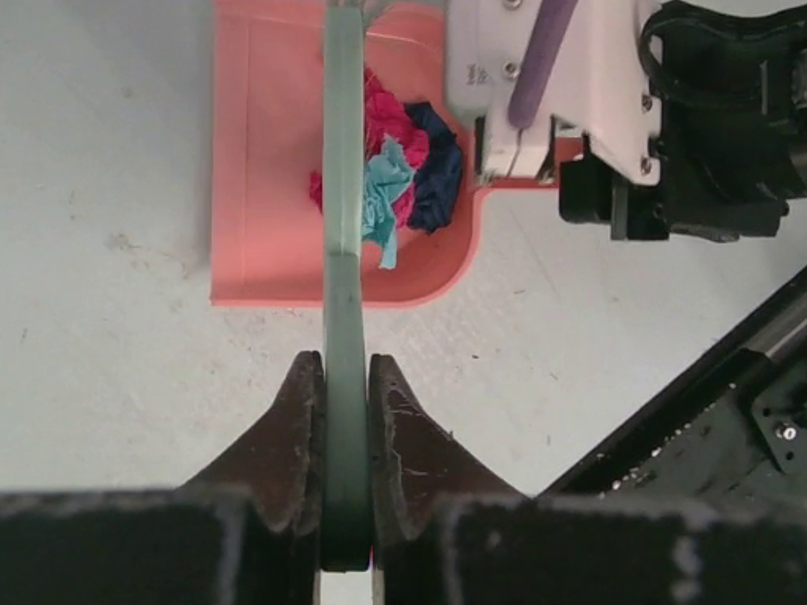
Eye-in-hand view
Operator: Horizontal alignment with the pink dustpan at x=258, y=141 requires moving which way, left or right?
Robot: Left.
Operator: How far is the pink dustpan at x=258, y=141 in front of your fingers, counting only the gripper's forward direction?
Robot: 188 mm.
